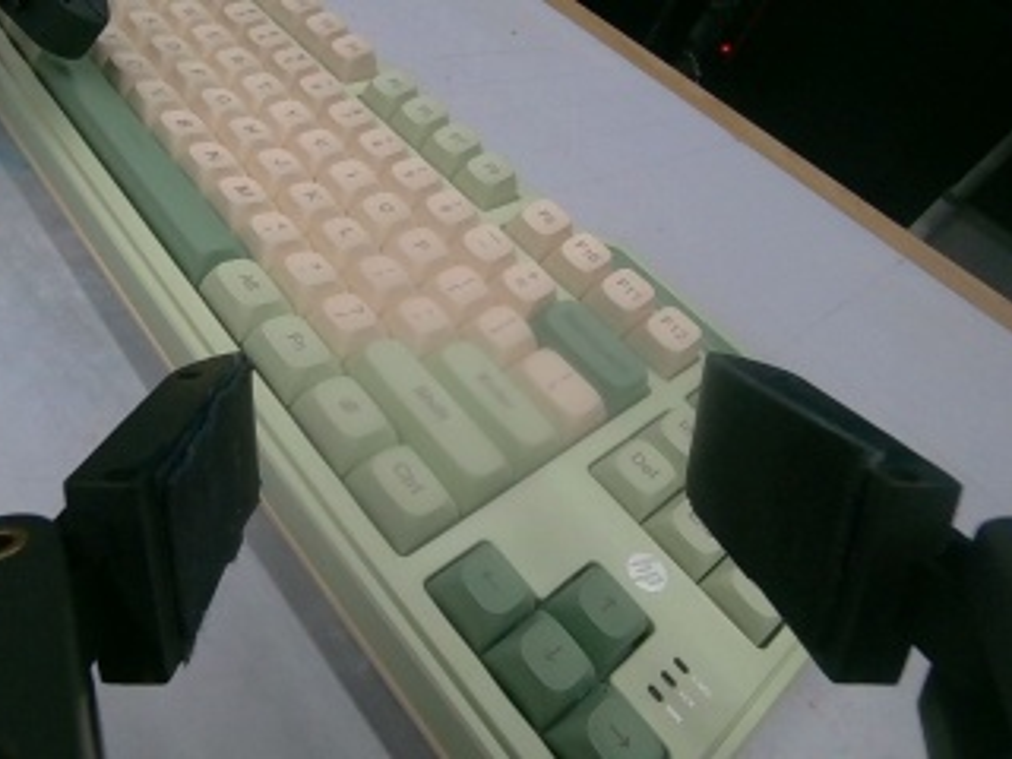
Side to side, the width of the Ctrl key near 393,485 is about 1.7 centimetres.
